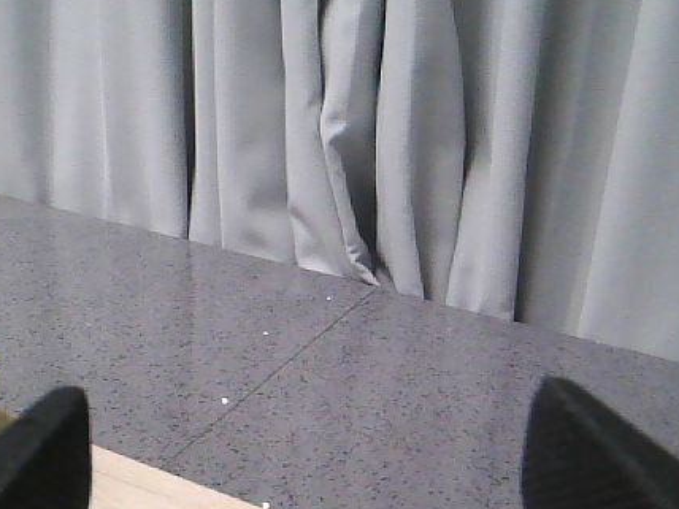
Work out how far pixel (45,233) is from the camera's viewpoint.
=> I'd estimate 0.753 meters.
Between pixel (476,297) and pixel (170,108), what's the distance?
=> Around 0.337 meters.
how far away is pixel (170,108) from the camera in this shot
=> Close to 0.734 meters.
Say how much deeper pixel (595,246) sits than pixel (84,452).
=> About 0.482 meters.
